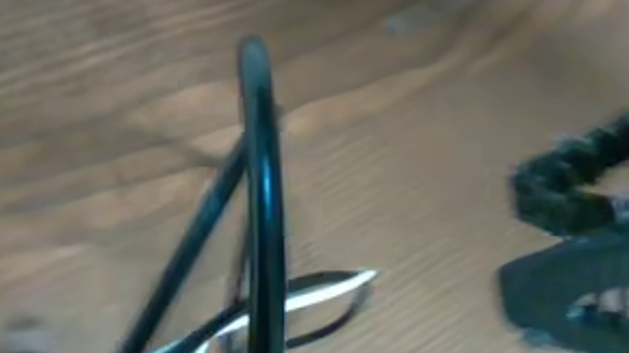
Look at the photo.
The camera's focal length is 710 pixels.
line length the surface at column 33, row 195 to the surface at column 289, row 50: 15.5cm.
the surface at column 53, row 70 observed depth: 32.6cm.
Distance (the surface at column 53, row 70, the surface at column 402, row 239): 19.7cm.
